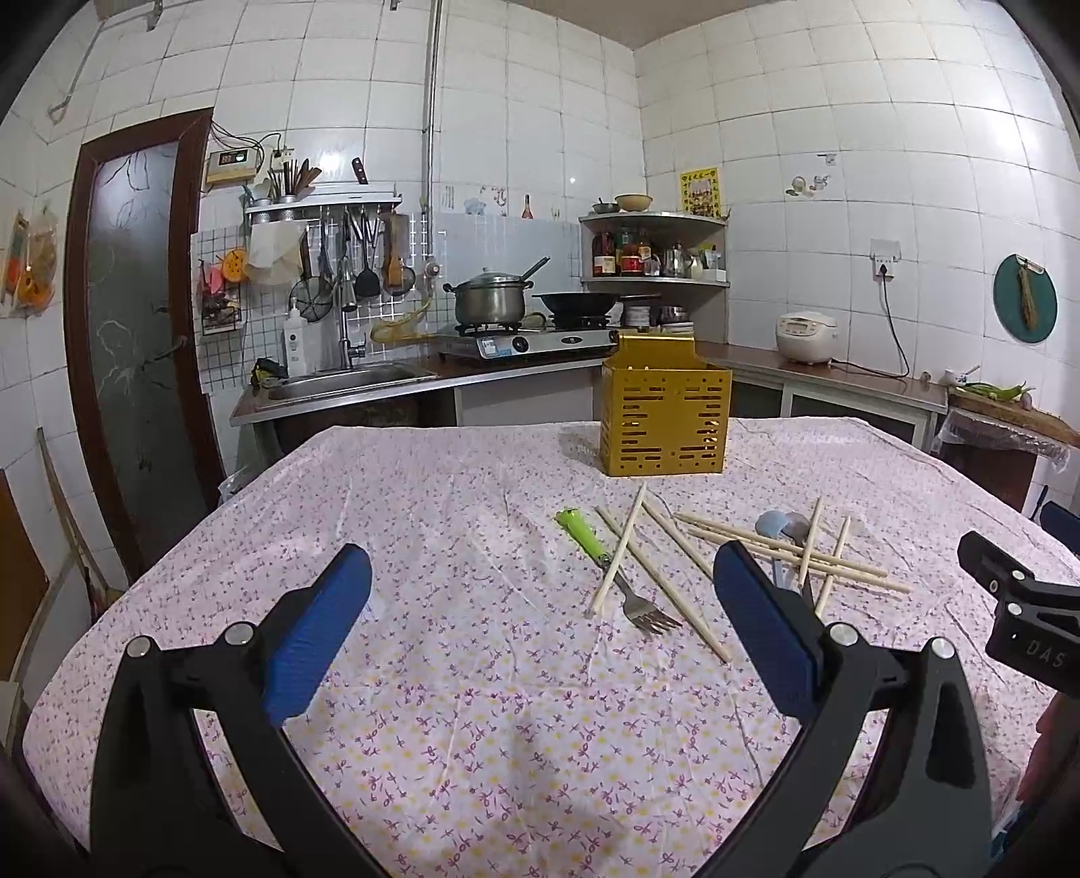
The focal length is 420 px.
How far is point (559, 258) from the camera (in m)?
1.89
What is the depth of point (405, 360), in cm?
151.0
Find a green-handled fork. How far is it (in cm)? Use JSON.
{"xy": [642, 614], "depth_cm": 26.3}
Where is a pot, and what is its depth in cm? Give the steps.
Position in the image: (493, 297)
Edges: (496, 272), (509, 325)
Apparent span = √((509 − 496)² + (325 − 272)²) = 55 px
True span ≈ 18.1 cm
Depth = focal length × true span / apparent span = 420 × 18.1 / 55 = 138.2 cm
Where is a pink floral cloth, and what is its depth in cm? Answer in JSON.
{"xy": [481, 727], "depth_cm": 17.6}
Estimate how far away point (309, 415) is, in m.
0.95
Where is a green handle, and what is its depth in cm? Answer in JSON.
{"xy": [575, 525], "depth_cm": 37.0}
